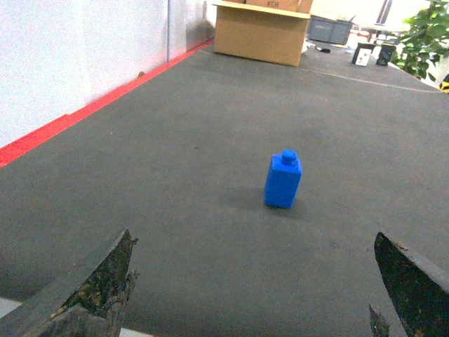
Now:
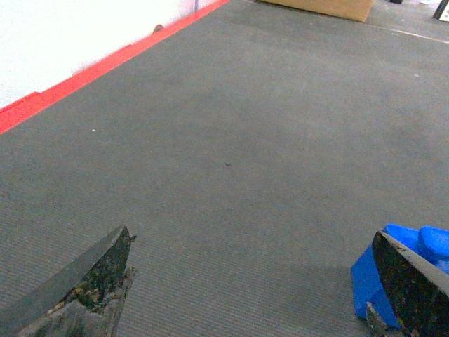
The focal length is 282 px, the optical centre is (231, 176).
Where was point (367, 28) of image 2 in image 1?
[298, 71]
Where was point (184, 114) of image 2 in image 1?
[167, 124]
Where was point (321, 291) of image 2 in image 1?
[247, 194]
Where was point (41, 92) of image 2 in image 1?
[69, 114]
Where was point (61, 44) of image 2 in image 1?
[81, 84]
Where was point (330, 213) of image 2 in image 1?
[255, 167]
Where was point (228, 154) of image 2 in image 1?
[196, 143]
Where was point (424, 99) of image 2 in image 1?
[328, 114]
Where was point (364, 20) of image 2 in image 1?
[296, 65]
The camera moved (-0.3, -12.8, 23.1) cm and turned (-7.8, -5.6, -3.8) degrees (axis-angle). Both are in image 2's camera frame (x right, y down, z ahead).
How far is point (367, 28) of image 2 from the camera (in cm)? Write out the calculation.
Match in image 1: (298, 71)
Lens distortion: small
With the camera's turn undone = (298, 71) rotated by (7.8, 5.6, 3.8) degrees = (342, 27)
Disparity in x = 342 - 367 = -25 px
Pixels from centre = 342 - 231 = 111 px
Depth = (focal length · move right - pixels from centre · move ahead) / disparity = (282 · (-0.3) - 111 · 23.1) / (-25) = (-84.6 - 2564.1) / (-25) = -2648.7 / (-25) = 105.9 cm
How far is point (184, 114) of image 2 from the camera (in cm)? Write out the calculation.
Match in image 1: (167, 124)
Lens distortion: small
With the camera's turn undone = (167, 124) rotated by (7.8, 5.6, 3.8) degrees = (199, 81)
Disparity in y = 81 - 114 = -33 px
Pixels from centre = 81 - 176 = -95 px
Depth = (focal length · move down - pixels from centre · move ahead) / disparity = (282 · (-12.8) - (-95) · 23.1) / (-33) = (-3609.6 - (-2194.5)) / (-33) = -1415.1 / (-33) = 42.9 cm
